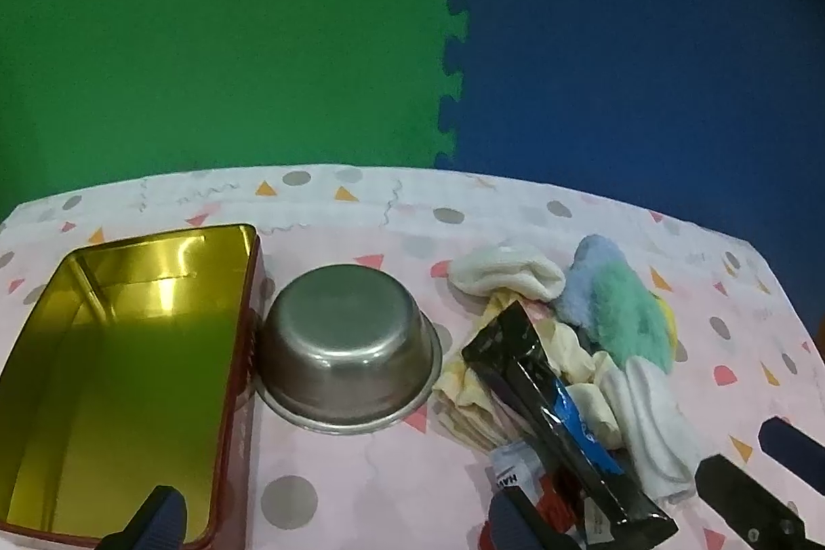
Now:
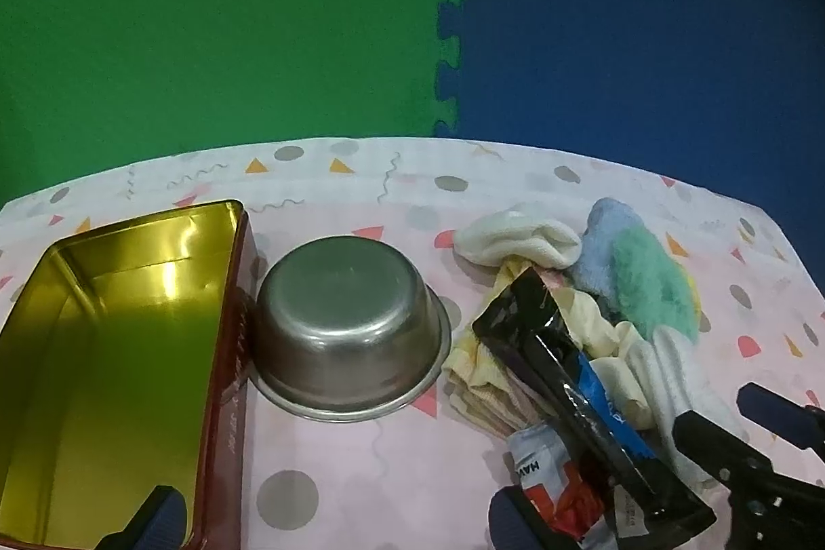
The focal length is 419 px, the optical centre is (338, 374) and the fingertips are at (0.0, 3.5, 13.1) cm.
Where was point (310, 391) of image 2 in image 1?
[312, 404]
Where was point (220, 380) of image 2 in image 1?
[234, 389]
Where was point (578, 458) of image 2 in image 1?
[553, 472]
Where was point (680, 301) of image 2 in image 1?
[655, 333]
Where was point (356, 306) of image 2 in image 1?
[357, 329]
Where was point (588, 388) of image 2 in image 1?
[563, 411]
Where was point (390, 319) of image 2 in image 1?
[387, 342]
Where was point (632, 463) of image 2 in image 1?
[601, 478]
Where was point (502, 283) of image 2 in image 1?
[491, 313]
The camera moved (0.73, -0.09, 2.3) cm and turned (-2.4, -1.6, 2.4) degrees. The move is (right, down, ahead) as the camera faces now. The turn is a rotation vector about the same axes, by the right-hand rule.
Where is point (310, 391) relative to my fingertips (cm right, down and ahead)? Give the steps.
Same point in image 1: (312, 404)
Lens distortion: small
Without the rotation = (312, 404) rotated by (2.4, 1.6, -2.4) degrees = (325, 387)
Disparity in x = 325 - 310 = 15 px
Pixels from centre = 325 - 338 = -13 px
Depth = (focal length * move right - pixels from centre * move ahead) / disparity = (419 * 0.73 - (-13) * 2.3) / 15 = (305.87 - (-29.9)) / 15 = 335.77 / 15 = 22.4 cm
Right of the camera = (x - centre x) * depth / focal length = (310 - 338) * 22.4 / 419 = -1.5 cm
Down from the camera = (y - centre y) * depth / focal length = (391 - 374) * 22.4 / 419 = 0.9 cm
Offset = (right, down, depth) - fingertips = (-1.5, 0.9, 22.4) - (0.0, 3.5, 13.1) = (-1.5, -2.6, 9.3) cm
Between the fingers? no
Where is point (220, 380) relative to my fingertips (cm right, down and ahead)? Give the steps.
Same point in image 1: (234, 389)
Lens distortion: small
Without the rotation = (234, 389) rotated by (2.4, 1.6, -2.4) degrees = (247, 375)
Disparity in x = 247 - 220 = 27 px
Pixels from centre = 247 - 338 = -91 px
Depth = (focal length * move right - pixels from centre * move ahead) / disparity = (419 * 0.73 - (-91) * 2.3) / 27 = (305.87 - (-209.3)) / 27 = 515.17 / 27 = 19.1 cm
Right of the camera = (x - centre x) * depth / focal length = (220 - 338) * 19.1 / 419 = -5.4 cm
Down from the camera = (y - centre y) * depth / focal length = (380 - 374) * 19.1 / 419 = 0.3 cm
Offset = (right, down, depth) - fingertips = (-5.4, 0.3, 19.1) - (0.0, 3.5, 13.1) = (-5.4, -3.2, 6.0) cm
Between the fingers? no
